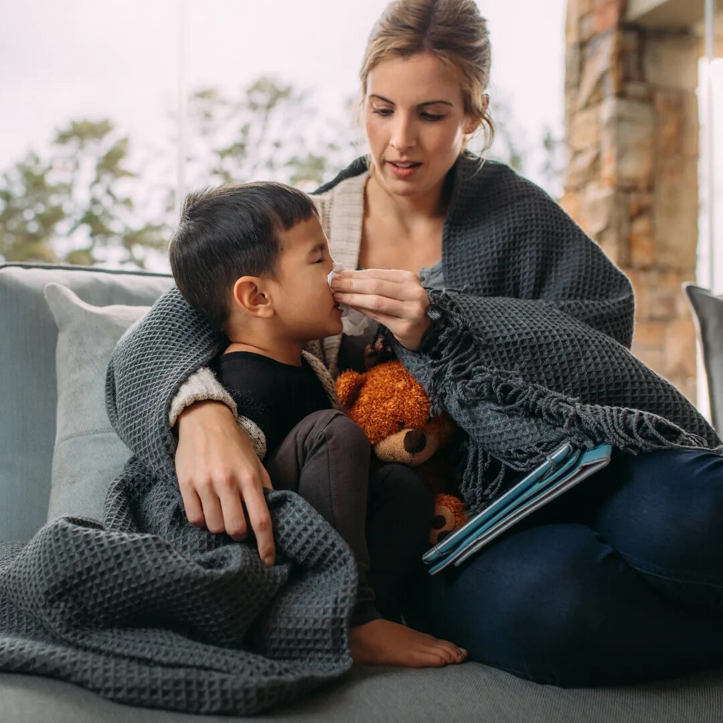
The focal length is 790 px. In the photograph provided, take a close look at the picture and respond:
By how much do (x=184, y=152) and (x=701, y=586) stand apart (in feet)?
8.34

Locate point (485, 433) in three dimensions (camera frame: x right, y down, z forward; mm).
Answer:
(176, 102, 1121)

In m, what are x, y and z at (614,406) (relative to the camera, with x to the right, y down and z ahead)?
(0.36, 0.06, 1.13)

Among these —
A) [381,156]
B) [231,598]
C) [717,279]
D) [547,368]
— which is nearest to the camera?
[231,598]

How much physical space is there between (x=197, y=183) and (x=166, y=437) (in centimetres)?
219

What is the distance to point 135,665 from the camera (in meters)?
0.83

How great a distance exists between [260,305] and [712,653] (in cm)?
75

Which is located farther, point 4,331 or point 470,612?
point 4,331

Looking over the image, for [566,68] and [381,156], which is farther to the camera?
[566,68]

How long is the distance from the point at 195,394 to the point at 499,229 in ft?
2.17

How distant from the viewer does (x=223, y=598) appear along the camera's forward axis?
2.84 ft

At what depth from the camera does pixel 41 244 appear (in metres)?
2.89

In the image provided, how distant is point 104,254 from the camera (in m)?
2.98

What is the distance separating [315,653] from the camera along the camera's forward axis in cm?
90

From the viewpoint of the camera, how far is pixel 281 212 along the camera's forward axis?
1173 mm

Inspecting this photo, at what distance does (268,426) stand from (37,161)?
2.16 m

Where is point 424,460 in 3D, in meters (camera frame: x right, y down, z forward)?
(0.09, 0.15, 1.19)

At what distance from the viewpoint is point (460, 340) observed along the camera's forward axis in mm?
1169

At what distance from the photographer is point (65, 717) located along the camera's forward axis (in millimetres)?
769

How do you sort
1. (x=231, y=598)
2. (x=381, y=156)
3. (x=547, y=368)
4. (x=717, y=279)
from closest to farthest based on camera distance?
(x=231, y=598)
(x=547, y=368)
(x=381, y=156)
(x=717, y=279)

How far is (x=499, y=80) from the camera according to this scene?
11.7 ft

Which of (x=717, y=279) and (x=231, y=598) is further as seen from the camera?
(x=717, y=279)

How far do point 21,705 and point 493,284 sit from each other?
0.97m
